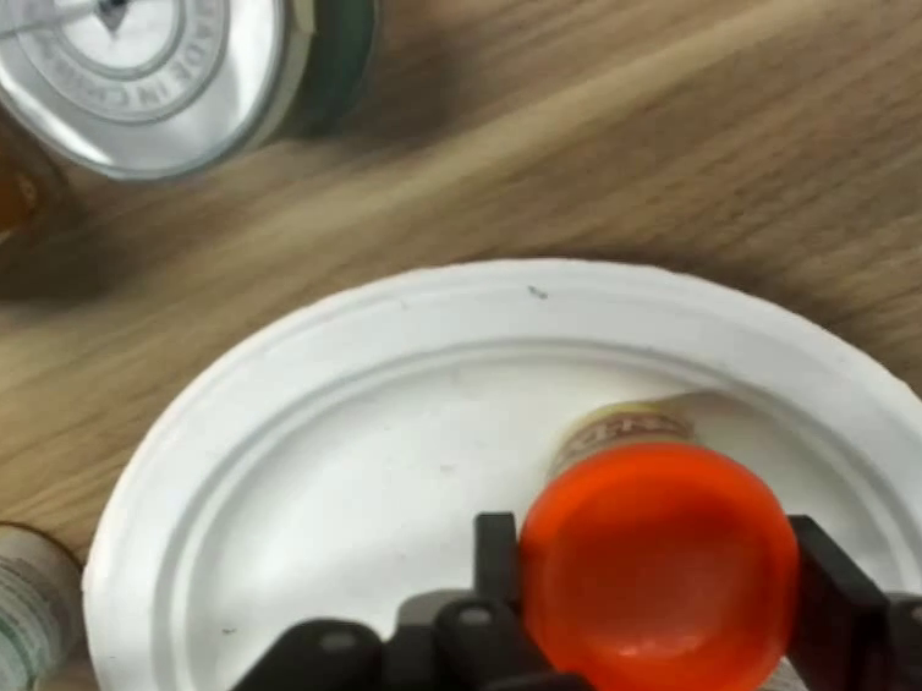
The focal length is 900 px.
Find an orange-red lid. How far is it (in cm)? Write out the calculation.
Pixel: (663, 598)
Opposite edges: (549, 478), (773, 671)
Span in pixels = sqrt((773 - 549)^2 + (671 - 478)^2) = 296 px
Real span ≈ 5.2 cm
Depth = focal length * real span / span in pixels = 900 * 5.2 / 296 = 15.8 cm
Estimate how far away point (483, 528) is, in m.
0.154
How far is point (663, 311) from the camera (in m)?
0.171
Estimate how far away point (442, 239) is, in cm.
19.1
